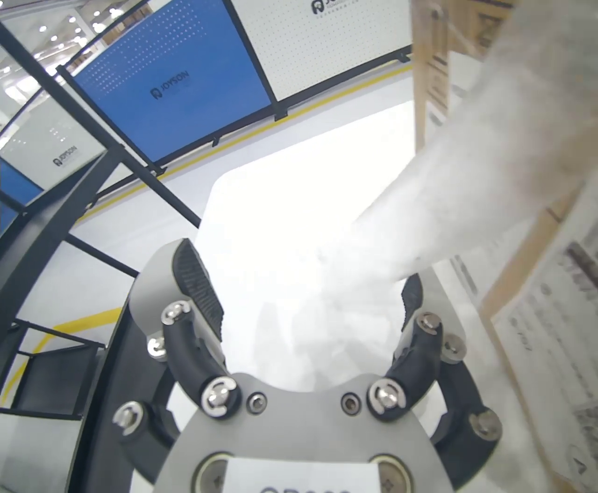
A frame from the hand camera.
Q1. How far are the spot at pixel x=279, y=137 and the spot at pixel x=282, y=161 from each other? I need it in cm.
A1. Approximately 178.1 centimeters.

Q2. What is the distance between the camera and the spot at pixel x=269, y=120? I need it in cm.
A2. 220.1 centimeters, roughly.

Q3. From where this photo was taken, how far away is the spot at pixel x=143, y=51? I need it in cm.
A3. I'd say 162.8 centimeters.

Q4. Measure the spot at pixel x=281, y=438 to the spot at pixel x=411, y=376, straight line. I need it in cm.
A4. Looks like 3.9 centimeters.

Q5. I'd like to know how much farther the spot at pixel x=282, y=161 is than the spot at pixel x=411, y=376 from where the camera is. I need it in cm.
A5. The spot at pixel x=282, y=161 sits 28.7 centimeters further back.

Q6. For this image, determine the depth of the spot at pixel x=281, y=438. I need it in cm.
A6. 5.2 centimeters.

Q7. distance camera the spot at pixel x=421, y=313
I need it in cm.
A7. Its depth is about 8.5 centimeters.

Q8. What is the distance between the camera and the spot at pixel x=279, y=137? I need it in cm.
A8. Looks like 192.3 centimeters.

